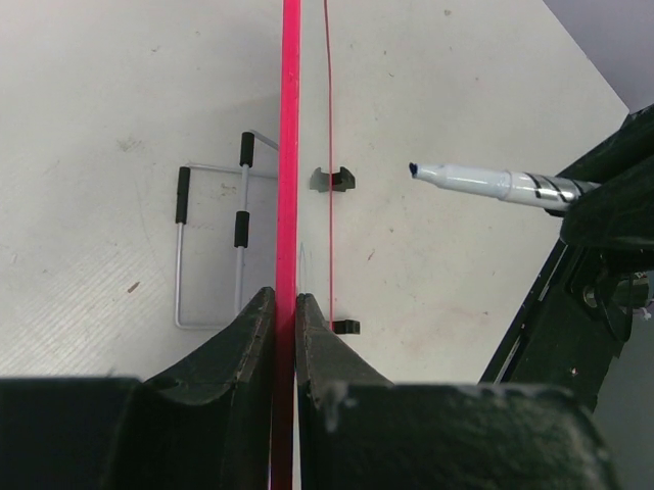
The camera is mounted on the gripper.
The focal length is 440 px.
### I want to know how far the spot at pixel 305,370 is from the camera.
a) 8 cm
b) 16 cm
a

### How much distance separates the camera from the spot at pixel 410,92?
a) 195 cm
b) 55 cm
c) 103 cm
b

### Estimate, in the real 3D scene, the distance from the spot at pixel 200,184 to the spot at pixel 410,92.
a) 29 cm
b) 53 cm
a

### Compared with the spot at pixel 393,160, is the spot at pixel 68,50 closer to the camera?
a) Yes
b) No
a

### From this vantage point, how far off is the spot at pixel 532,91?
a) 37 cm
b) 112 cm
c) 65 cm
d) 196 cm
c

### What's the z-distance of the spot at pixel 200,184 from the camera?
a) 58 cm
b) 42 cm
b

